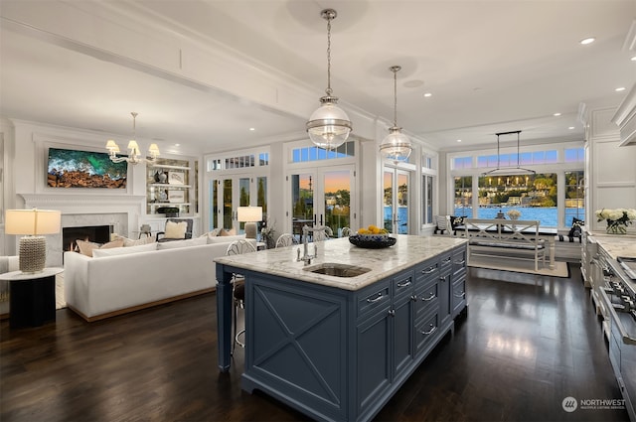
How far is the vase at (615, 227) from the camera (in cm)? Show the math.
Edge pixels: (606, 226), (627, 226)
Actual span ≈ 27.2 cm
Span in pixels = 627 - 606 = 21 px
Focal length ≈ 330 px
Distance = focal length * actual span / span in pixels = 330 * 27.2 / 21 = 427.4 cm
